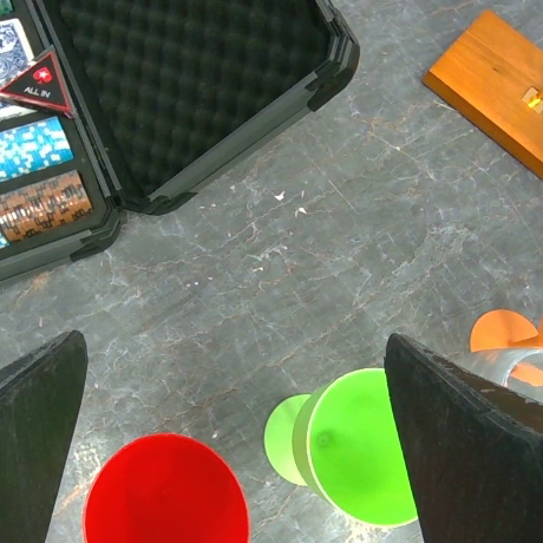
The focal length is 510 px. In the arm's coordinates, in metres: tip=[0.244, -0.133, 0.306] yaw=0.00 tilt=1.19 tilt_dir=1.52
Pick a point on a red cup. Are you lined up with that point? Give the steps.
Red cup: pixel (167, 502)
Where the gripper would land, going straight down: (200, 412)
Offset right in the image: about -0.022 m
Offset up in the image: about -0.056 m
Image right, in the arm's axes = (cos(yaw), sin(yaw)) = (cos(0.00), sin(0.00)) = (1.000, 0.000)
Image up, in the arm's axes = (-sin(yaw), cos(yaw)) = (0.000, 1.000)
Move = offset right * image right + offset up * image up = -0.022 * (1.000, 0.000) + (-0.056) * (0.000, 1.000) = (-0.022, -0.056) m
Goal = tip + move = (0.244, -0.133) + (-0.022, -0.056) = (0.222, -0.189) m
Length of the move = sqrt((-0.022)^2 + (-0.056)^2) = 0.060 m
Lined up (within 0.02 m)? 0.060 >= 0.02, so no
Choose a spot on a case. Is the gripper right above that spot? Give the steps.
Case: pixel (196, 71)
Where the gripper would land, going straight down: (200, 412)
Offset right in the image: about -0.012 m
Offset up in the image: about 0.251 m
Image right, in the arm's axes = (cos(yaw), sin(yaw)) = (cos(0.00), sin(0.00)) = (1.000, 0.000)
Image up, in the arm's axes = (-sin(yaw), cos(yaw)) = (0.000, 1.000)
Move = offset right * image right + offset up * image up = -0.012 * (1.000, 0.000) + 0.251 * (0.000, 1.000) = (-0.012, 0.251) m
Goal = tip + move = (0.244, -0.133) + (-0.012, 0.251) = (0.232, 0.118) m
Length of the move = sqrt((-0.012)^2 + 0.251^2) = 0.251 m
Lined up (within 0.02 m)? 0.251 >= 0.02, so no
